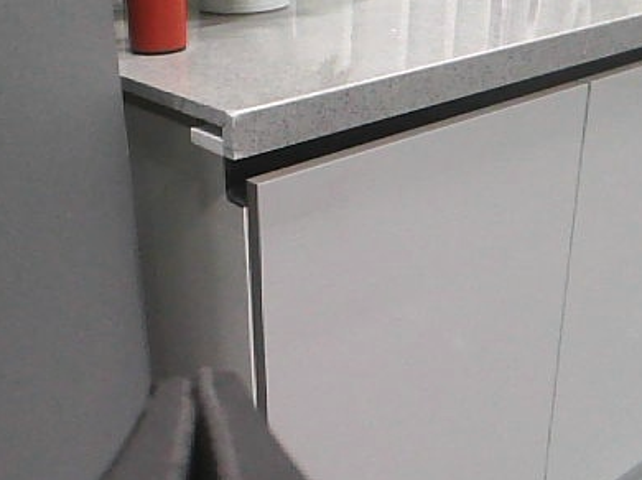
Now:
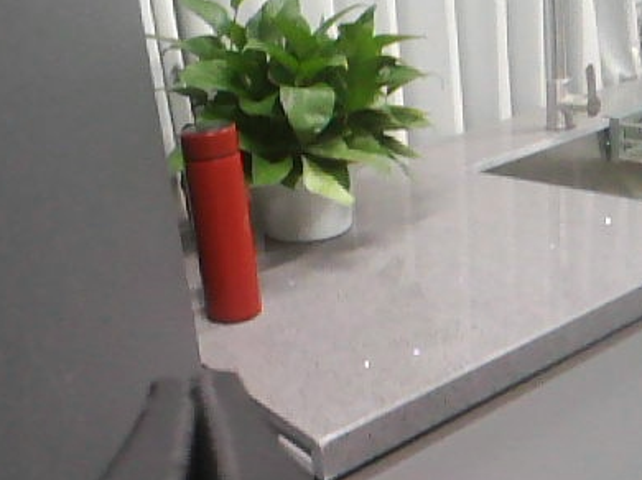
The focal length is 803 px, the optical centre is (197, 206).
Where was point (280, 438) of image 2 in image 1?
[193, 129]
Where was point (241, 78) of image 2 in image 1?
out of view
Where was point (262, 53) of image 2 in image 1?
out of view
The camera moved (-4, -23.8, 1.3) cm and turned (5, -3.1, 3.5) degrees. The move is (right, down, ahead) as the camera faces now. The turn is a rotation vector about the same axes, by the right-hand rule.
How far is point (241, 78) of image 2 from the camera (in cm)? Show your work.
Match in image 1: out of view, so can't triangulate
Depth by eye ~ 115.8 cm
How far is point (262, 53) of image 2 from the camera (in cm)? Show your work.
Match in image 1: out of view, so can't triangulate
Depth by eye ~ 116.4 cm
